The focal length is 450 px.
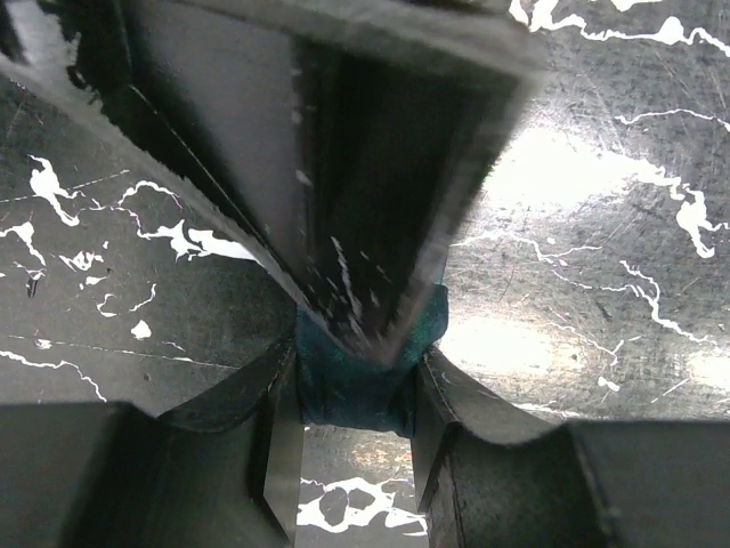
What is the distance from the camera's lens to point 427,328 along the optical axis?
11.8 centimetres

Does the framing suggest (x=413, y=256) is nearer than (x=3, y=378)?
Yes

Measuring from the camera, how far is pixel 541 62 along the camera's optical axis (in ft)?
0.436

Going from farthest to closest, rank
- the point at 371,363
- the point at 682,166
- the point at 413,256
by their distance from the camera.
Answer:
the point at 682,166, the point at 371,363, the point at 413,256

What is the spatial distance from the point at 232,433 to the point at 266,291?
90mm

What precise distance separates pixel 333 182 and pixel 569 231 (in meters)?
0.106

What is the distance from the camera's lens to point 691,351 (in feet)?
0.508

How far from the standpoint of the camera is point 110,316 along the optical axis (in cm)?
15.3

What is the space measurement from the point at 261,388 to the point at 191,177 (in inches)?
1.65

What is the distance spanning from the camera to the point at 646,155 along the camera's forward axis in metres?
0.139

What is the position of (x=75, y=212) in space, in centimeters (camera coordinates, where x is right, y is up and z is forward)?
(-9.6, 2.1, 14.5)

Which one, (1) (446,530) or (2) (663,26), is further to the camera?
(2) (663,26)

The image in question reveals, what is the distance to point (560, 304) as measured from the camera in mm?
151

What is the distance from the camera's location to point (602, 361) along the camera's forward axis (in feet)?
0.511

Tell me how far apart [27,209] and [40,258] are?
1.6 centimetres

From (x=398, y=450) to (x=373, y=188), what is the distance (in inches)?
4.95

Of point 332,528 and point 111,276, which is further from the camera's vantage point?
point 332,528

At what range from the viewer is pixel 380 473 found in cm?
16.7

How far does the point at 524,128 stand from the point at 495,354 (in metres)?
0.075

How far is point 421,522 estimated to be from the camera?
172mm

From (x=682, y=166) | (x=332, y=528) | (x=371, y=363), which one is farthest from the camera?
(x=332, y=528)

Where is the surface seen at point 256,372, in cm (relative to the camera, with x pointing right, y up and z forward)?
(-2.4, -2.1, 9.8)

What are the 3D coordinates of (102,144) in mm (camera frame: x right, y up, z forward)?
(-84, 42, 139)
